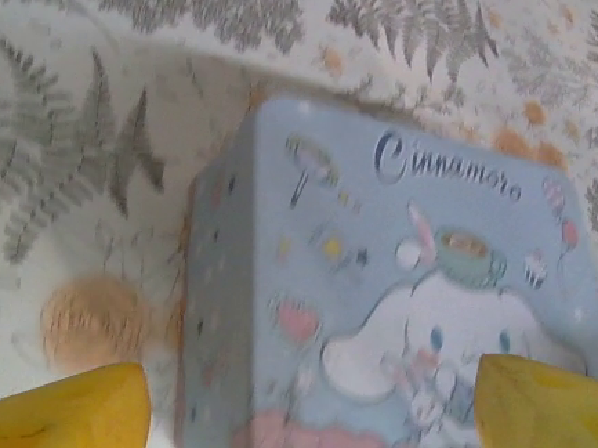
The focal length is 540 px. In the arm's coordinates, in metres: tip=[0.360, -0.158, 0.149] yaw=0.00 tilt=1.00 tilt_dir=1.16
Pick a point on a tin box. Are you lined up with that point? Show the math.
Tin box: pixel (369, 253)
Going straight down, the gripper lands at: (124, 413)
Offset right in the picture ~ 0.059 m
Offset up in the picture ~ 0.049 m
Picture right, in the arm's axes = (cos(yaw), sin(yaw)) = (cos(0.00), sin(0.00)) = (1.000, 0.000)
Picture up, in the arm's axes = (-sin(yaw), cos(yaw)) = (0.000, 1.000)
Move = offset right * picture right + offset up * picture up = 0.059 * (1.000, 0.000) + 0.049 * (0.000, 1.000) = (0.059, 0.049) m
Target = tip + move = (0.360, -0.158) + (0.059, 0.049) = (0.419, -0.109) m
Distance to move = sqrt(0.059**2 + 0.049**2) = 0.077 m
Lined up (within 0.02 m)? 0.077 >= 0.02, so no
